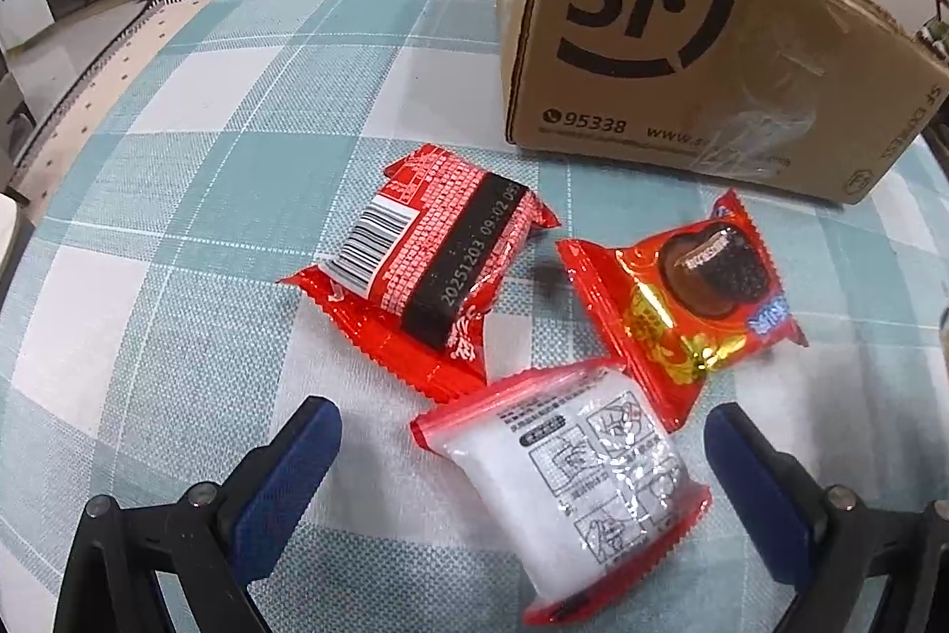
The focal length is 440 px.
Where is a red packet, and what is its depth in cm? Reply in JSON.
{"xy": [410, 287], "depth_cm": 13.3}
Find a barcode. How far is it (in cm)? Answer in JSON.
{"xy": [386, 219], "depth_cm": 14.3}
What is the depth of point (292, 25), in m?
0.254
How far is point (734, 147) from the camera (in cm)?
19.7
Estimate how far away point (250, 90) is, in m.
0.214
